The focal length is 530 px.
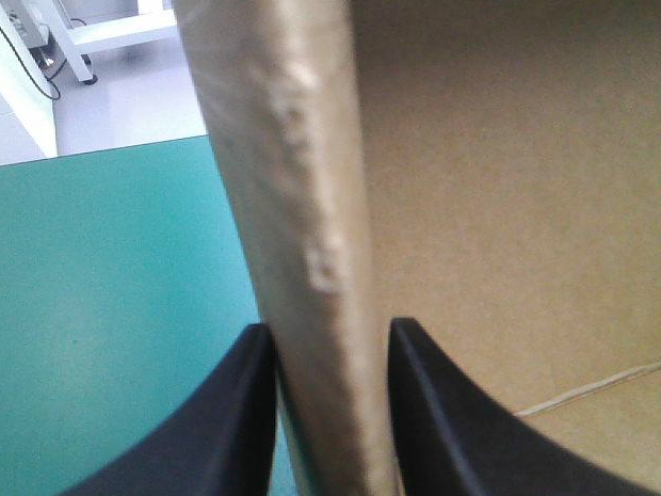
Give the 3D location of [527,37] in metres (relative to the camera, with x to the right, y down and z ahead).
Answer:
(0.060, -0.064, 0.159)

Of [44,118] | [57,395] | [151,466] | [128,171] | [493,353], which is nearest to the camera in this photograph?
[151,466]

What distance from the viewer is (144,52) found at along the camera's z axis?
208.3 centimetres

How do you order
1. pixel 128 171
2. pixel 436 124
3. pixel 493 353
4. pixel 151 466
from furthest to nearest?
pixel 128 171
pixel 493 353
pixel 436 124
pixel 151 466

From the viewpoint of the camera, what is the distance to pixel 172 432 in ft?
0.252

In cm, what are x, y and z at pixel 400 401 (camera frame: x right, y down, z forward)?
(1.4, 3.0, 10.6)

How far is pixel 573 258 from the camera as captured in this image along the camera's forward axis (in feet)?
0.621

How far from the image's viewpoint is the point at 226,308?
503 mm

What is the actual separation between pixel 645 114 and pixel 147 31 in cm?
206.9

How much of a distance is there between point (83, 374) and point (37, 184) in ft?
0.826

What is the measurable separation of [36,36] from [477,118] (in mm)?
2323

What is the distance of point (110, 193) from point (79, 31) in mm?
1688

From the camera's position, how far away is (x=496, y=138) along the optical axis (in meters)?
0.168

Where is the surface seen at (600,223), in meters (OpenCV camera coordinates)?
(0.094, -0.009, 0.186)

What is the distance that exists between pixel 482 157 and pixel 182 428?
127 mm

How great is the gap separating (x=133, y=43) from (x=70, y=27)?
0.248m

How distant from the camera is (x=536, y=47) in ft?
0.528

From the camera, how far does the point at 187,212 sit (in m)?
0.568

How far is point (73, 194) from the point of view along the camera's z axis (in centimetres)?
58.9

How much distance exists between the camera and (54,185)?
598mm

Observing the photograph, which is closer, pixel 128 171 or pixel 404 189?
pixel 404 189

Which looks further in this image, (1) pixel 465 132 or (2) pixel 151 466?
(1) pixel 465 132

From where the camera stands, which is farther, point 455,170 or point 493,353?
point 493,353
